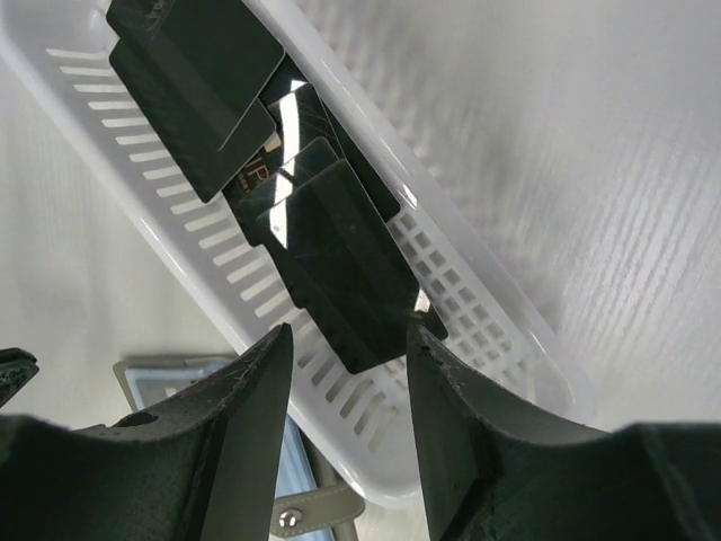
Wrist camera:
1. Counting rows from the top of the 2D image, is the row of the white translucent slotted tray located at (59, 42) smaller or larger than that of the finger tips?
smaller
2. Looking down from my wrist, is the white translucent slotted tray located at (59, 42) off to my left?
yes
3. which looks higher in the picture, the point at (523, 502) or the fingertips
the fingertips
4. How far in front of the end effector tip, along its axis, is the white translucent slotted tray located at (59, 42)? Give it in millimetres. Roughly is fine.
125
